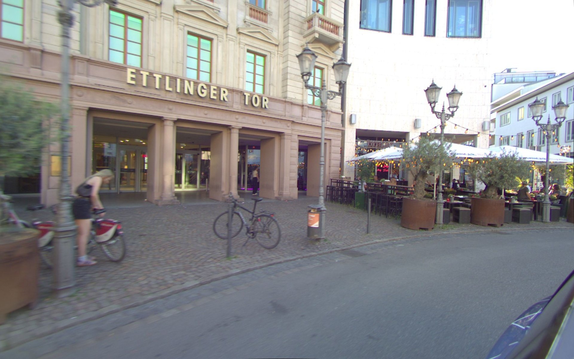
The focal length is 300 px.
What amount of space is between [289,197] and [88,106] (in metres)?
9.06

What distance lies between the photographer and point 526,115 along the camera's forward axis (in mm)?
36017

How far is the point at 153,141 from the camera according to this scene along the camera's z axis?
473 inches

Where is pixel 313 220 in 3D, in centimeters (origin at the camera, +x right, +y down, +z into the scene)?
(68, 98, 675)

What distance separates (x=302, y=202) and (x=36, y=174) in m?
11.5

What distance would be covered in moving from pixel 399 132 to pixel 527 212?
34.0 ft

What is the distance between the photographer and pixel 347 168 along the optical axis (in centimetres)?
1825

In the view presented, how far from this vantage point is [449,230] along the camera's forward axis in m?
8.81

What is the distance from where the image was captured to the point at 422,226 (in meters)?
9.05

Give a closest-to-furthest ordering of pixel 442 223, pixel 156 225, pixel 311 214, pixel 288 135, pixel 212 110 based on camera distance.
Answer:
1. pixel 311 214
2. pixel 156 225
3. pixel 442 223
4. pixel 212 110
5. pixel 288 135

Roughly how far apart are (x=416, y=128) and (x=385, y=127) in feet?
6.73

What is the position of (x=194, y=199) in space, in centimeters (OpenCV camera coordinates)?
(-404, 103, 1349)

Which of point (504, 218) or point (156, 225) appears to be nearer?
point (156, 225)

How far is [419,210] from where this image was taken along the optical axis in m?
8.85

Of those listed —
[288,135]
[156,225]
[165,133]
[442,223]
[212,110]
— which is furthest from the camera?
[288,135]

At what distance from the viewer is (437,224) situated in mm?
9576

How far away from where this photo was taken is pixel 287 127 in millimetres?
14856

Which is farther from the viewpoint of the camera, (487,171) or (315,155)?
(315,155)

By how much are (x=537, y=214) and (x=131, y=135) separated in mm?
19611

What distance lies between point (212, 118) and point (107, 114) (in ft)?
12.6

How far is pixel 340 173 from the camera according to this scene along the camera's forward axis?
692 inches

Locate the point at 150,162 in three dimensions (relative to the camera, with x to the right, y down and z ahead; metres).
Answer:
(-5.59, -0.54, 12.49)
